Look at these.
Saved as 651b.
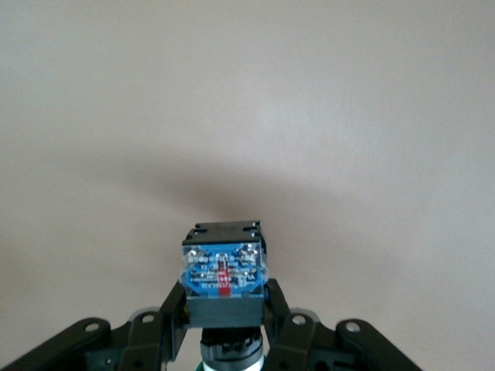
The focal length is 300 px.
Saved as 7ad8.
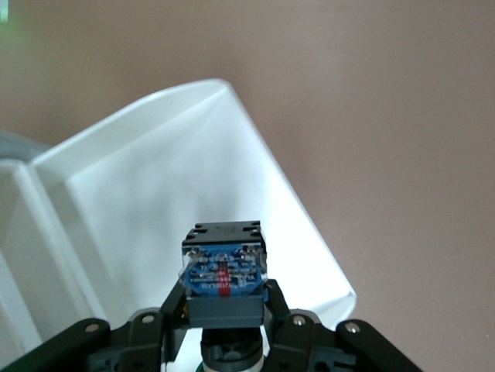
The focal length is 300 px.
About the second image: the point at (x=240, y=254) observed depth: 4.7 in
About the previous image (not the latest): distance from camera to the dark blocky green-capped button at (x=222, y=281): 4.9 in
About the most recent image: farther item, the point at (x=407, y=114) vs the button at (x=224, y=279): the point at (x=407, y=114)
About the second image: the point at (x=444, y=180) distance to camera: 14.4 in
